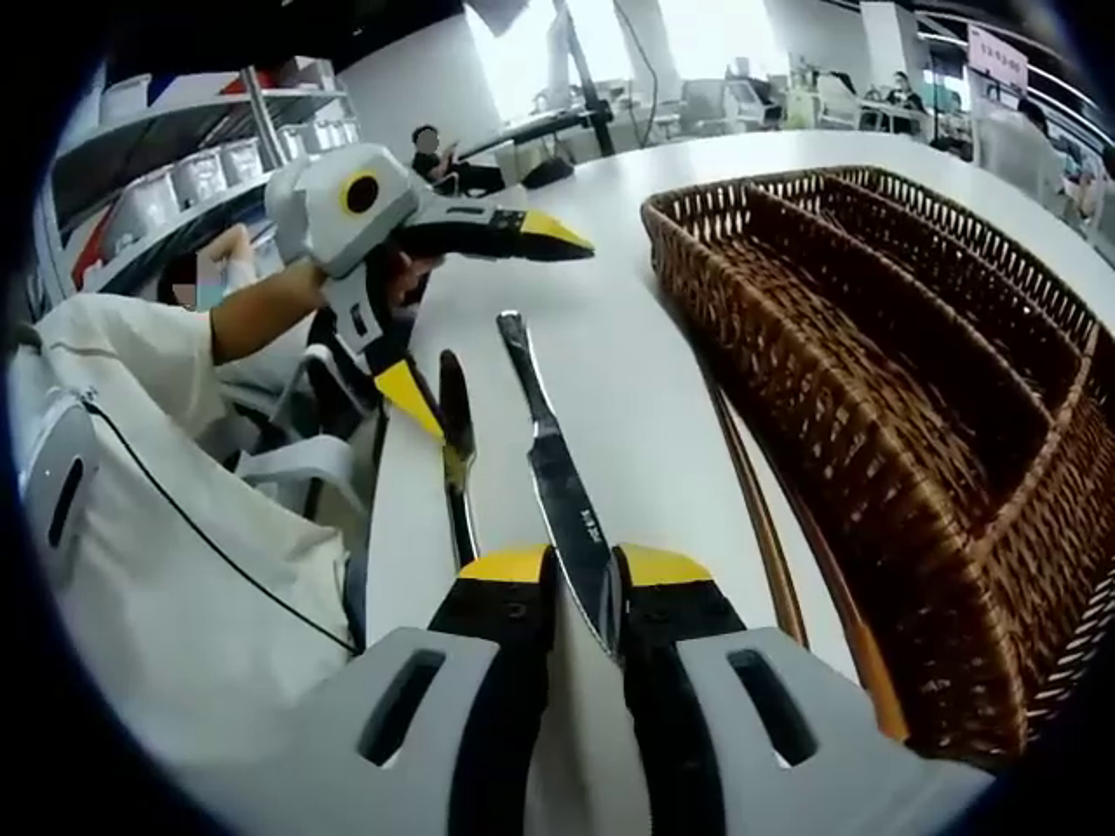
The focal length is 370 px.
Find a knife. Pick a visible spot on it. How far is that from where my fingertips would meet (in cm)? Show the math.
Where the fingertips would meet: at (608, 537), depth ≈ 12.8 cm
Knife: at (586, 561), depth ≈ 12.1 cm
Forward = object depth − fingertip depth = 12.1 − 12.8 = -0.7 cm
Right of the fingertips ≈ -0.8 cm
Down from the fingertips ≈ 0.7 cm
Total distance = √(forward² + right² + down²) = √((-0.7)² + (-0.8)² + 0.7²) = 1.3 cm
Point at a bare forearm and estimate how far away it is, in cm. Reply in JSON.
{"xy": [276, 305], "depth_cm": 22.7}
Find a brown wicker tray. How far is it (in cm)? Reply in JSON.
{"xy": [854, 317], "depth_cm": 15.4}
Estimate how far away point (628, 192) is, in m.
0.403
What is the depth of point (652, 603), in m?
0.075
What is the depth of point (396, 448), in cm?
19.2
